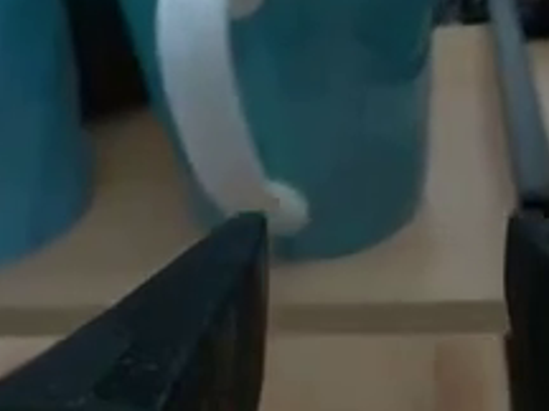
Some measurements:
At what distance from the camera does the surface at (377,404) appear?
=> Roughly 38.1 cm.
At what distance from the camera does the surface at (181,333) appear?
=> Roughly 7.3 cm.
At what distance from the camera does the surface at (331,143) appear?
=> Roughly 21.8 cm.
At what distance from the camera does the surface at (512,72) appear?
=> Roughly 24.8 cm.
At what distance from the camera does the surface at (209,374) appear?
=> Roughly 7.5 cm.
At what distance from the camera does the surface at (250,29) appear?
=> Roughly 19.7 cm.
